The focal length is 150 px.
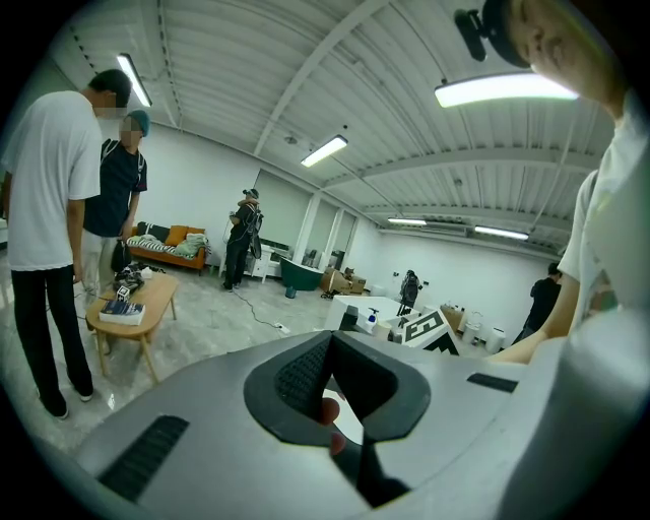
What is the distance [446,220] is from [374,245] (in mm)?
2447

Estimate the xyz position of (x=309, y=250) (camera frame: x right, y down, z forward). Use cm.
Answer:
(-48.2, -25.6, 427.3)

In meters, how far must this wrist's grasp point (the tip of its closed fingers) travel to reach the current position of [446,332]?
0.128

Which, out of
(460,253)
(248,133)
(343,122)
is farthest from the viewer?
(460,253)

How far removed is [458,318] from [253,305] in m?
4.113

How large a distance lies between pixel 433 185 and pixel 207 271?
4581 millimetres

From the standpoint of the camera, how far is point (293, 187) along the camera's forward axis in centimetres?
362.1

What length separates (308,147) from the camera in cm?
242.9

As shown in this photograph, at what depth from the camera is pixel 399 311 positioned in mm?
1788

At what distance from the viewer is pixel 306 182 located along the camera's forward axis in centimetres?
369.5

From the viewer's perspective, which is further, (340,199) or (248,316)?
(340,199)

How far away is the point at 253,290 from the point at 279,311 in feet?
2.492

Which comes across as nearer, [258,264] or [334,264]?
[258,264]

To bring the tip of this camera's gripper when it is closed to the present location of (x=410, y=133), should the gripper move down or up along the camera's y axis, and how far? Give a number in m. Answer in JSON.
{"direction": "up", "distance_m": 1.642}

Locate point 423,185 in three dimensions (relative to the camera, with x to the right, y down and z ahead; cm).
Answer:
(182.5, -140.4, 245.5)

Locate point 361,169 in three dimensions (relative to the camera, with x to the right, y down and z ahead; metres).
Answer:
(0.678, -1.773, 2.711)

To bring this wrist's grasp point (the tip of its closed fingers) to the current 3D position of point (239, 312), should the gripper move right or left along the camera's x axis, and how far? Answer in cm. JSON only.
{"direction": "left", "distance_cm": 114.4}

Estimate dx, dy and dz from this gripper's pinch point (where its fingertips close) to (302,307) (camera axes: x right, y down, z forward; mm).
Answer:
(-440, 800, 2533)

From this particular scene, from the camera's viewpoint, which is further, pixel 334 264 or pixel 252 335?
pixel 334 264

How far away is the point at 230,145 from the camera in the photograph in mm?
2355

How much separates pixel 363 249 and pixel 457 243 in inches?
114.10

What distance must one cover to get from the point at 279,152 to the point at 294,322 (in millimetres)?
3248

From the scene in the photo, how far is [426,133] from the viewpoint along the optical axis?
136.1 centimetres

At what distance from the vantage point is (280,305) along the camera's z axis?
2429mm

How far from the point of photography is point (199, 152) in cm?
218.6

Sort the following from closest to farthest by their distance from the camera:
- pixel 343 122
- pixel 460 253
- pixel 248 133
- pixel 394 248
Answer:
pixel 343 122 < pixel 248 133 < pixel 460 253 < pixel 394 248

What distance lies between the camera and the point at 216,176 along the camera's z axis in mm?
2533
